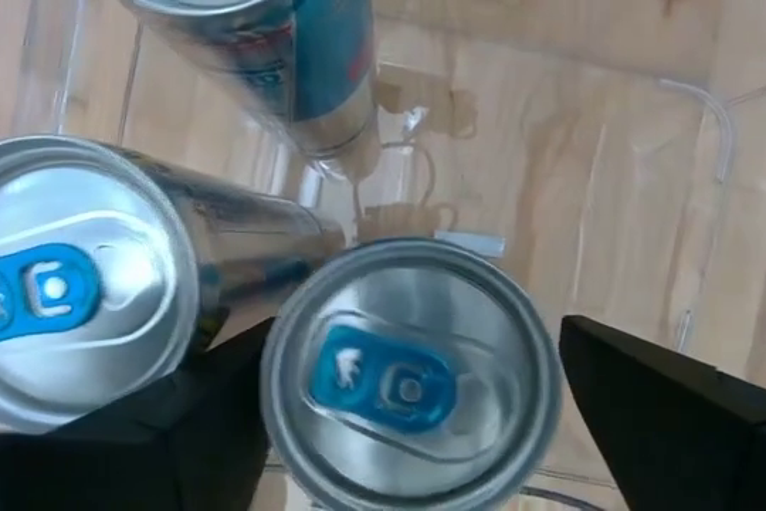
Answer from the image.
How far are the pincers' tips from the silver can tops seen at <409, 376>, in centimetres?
3.4cm
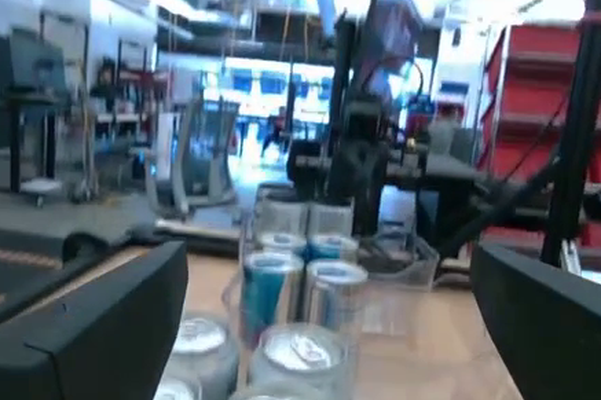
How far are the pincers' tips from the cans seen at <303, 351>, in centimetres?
18.1cm
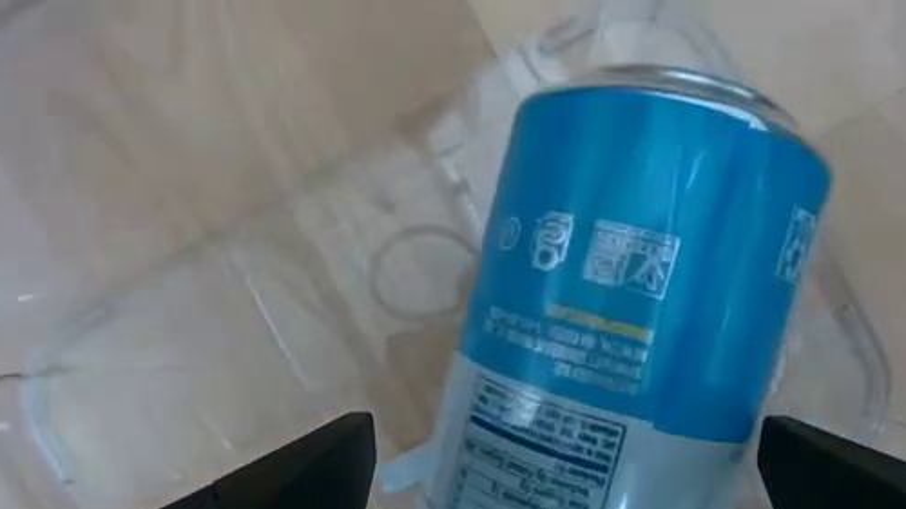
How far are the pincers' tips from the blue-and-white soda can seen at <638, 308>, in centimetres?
3.1cm
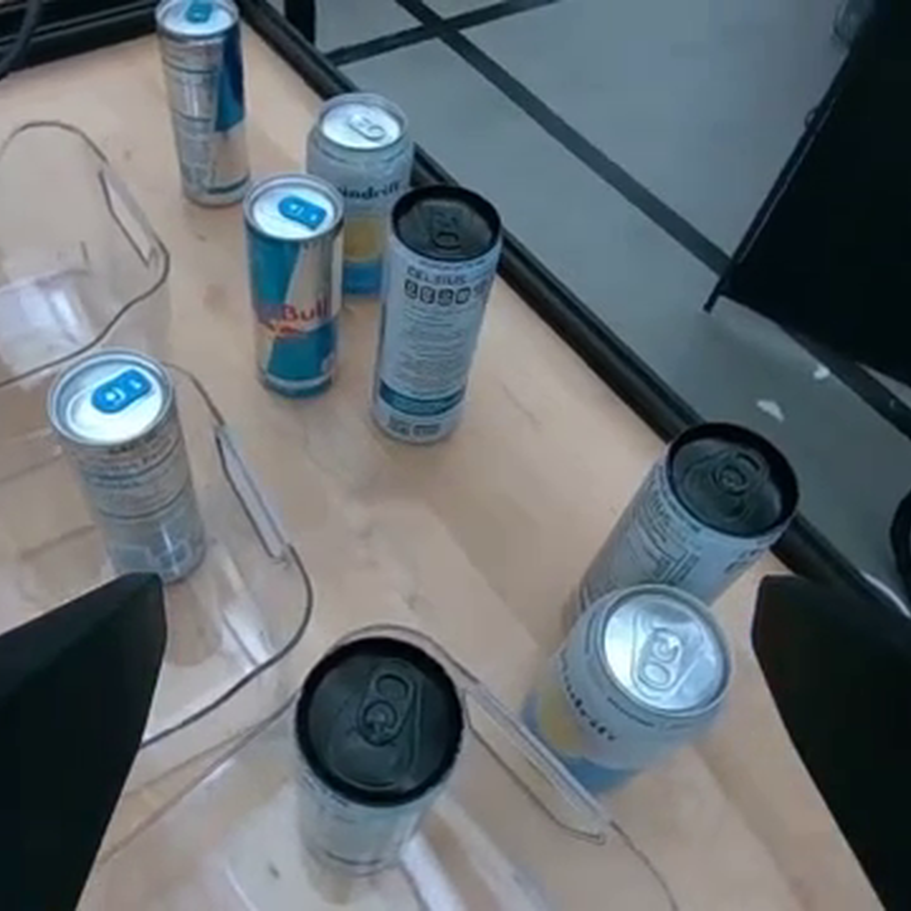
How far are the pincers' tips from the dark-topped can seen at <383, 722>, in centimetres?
16.9cm
